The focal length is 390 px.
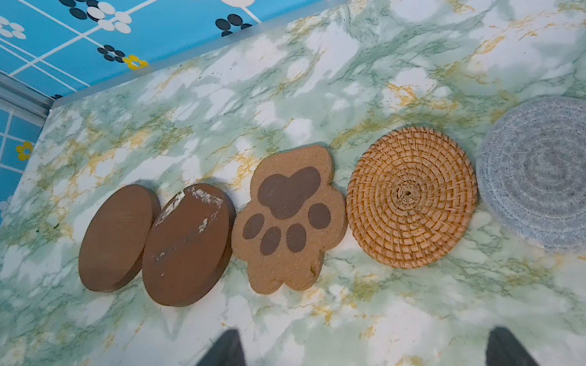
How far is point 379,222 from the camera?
1.006 ft

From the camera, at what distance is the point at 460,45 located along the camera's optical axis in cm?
31.6

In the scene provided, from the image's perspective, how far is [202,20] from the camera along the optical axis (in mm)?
545

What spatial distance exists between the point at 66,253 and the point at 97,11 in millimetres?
298

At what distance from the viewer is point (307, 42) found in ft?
1.41

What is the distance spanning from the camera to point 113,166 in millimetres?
559

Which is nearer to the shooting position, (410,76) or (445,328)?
(445,328)

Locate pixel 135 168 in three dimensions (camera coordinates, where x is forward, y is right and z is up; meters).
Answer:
(0.529, -0.189, 0.021)

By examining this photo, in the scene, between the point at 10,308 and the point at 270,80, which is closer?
the point at 270,80

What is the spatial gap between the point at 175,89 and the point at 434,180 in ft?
1.26

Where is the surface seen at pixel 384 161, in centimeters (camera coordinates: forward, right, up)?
(31.9, 7.9, 1.8)

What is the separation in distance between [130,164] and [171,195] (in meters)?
0.10

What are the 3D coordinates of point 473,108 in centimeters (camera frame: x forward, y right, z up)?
(29.2, 14.7, 5.6)

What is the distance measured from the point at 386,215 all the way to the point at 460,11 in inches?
7.59

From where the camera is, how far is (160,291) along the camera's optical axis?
41.2cm

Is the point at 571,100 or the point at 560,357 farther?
the point at 571,100

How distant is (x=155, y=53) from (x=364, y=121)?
0.41 meters

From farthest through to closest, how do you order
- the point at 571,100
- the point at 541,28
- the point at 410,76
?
the point at 410,76 → the point at 541,28 → the point at 571,100

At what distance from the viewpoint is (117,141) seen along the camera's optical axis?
0.57 m

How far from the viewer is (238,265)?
0.38 m

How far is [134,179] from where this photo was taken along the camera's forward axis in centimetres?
52.0

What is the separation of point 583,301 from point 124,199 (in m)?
0.46

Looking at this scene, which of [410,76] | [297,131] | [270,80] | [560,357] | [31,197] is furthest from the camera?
[31,197]
